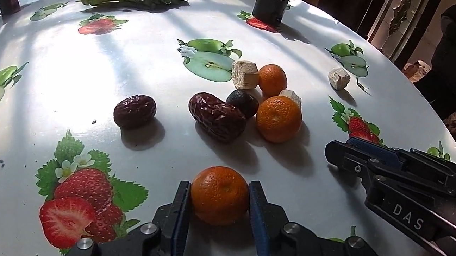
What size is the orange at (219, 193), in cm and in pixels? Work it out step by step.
Real size ≈ 3.1 cm
Edges: (218, 166), (221, 225)
Apparent size = sqrt((221 - 218)^2 + (225 - 166)^2) = 59 px
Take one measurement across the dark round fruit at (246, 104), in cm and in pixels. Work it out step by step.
Real size ≈ 2.4 cm
Edges: (231, 93), (256, 112)
Apparent size = sqrt((256 - 231)^2 + (112 - 93)^2) = 31 px
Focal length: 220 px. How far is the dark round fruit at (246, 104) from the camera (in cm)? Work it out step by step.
Distance = focal length * real size / apparent size = 220 * 2.4 / 31 = 17.0 cm
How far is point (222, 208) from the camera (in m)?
0.101
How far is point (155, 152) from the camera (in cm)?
14.0
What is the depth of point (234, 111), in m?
0.147
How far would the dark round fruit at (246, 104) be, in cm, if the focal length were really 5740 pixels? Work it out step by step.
Distance = focal length * real size / apparent size = 5740 * 2.4 / 31 = 444.4 cm
